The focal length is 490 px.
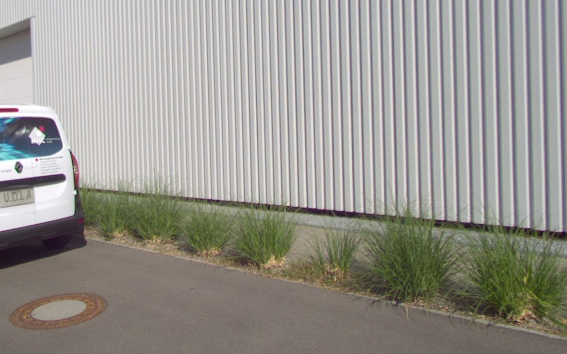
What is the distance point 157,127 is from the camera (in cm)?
922

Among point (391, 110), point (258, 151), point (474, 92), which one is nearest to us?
point (474, 92)

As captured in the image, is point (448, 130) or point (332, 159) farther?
point (332, 159)

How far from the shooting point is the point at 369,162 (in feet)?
22.8

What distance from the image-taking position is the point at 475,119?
6281mm

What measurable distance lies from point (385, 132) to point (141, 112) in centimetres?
489

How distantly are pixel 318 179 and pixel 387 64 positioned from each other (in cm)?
185

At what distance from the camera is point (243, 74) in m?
7.95

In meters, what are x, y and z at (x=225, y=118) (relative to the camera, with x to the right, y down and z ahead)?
(-0.98, -0.96, 8.26)

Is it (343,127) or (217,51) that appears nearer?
(343,127)

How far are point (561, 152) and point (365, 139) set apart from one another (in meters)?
2.17

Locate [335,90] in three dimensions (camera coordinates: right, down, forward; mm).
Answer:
(721, -1203, 7174)

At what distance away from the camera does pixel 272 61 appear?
760 centimetres

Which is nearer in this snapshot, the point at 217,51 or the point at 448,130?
the point at 448,130

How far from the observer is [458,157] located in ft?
20.8

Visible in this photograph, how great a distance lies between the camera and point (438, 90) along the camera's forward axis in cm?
636

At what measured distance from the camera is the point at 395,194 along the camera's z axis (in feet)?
22.3

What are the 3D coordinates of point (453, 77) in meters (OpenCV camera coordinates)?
(2.00, -1.17, 6.26)

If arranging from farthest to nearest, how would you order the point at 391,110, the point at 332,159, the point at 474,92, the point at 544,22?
the point at 332,159 → the point at 391,110 → the point at 474,92 → the point at 544,22

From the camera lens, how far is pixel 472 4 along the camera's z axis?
6101mm

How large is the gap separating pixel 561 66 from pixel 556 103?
389mm

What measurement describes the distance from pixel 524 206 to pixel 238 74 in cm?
436

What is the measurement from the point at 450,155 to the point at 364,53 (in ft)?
5.53
